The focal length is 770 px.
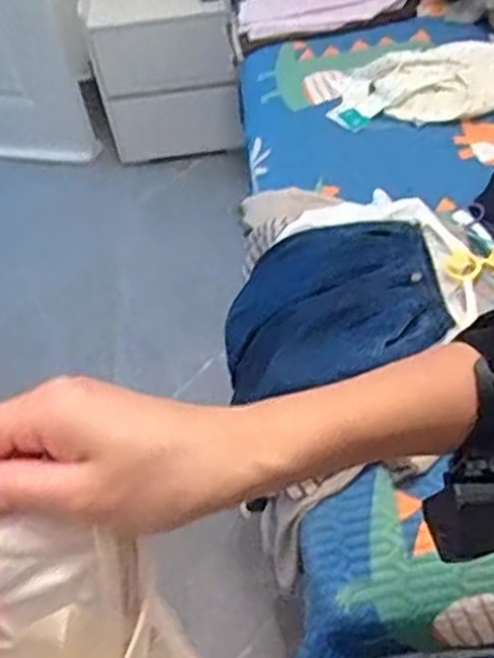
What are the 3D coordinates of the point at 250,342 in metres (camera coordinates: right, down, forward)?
(0.007, 0.020, 1.202)

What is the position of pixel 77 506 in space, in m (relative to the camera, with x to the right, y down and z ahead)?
(-0.061, 0.064, 0.288)

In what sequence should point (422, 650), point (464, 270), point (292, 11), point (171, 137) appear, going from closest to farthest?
point (422, 650) < point (464, 270) < point (292, 11) < point (171, 137)

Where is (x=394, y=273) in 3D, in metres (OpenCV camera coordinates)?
(0.218, -0.082, 1.121)

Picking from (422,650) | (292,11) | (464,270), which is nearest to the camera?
(422,650)

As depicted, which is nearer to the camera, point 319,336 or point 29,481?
point 29,481

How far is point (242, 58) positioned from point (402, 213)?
2.243 ft

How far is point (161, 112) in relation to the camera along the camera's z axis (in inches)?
80.32

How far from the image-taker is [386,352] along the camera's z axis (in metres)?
1.036

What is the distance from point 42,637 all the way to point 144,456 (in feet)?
0.416

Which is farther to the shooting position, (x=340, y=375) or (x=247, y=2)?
(x=247, y=2)

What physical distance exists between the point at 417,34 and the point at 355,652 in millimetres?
1228

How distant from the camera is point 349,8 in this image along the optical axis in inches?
65.05

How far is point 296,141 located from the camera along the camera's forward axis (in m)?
1.458

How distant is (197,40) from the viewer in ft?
6.019

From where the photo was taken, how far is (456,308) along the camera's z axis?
108.9 centimetres

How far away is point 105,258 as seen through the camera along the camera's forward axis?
6.367 feet

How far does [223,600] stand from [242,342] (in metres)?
0.523

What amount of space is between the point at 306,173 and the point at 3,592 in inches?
47.39

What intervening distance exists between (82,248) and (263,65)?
674 millimetres

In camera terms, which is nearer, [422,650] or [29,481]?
[29,481]

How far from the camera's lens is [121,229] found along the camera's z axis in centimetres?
194.3

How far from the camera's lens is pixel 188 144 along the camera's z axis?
2.085m
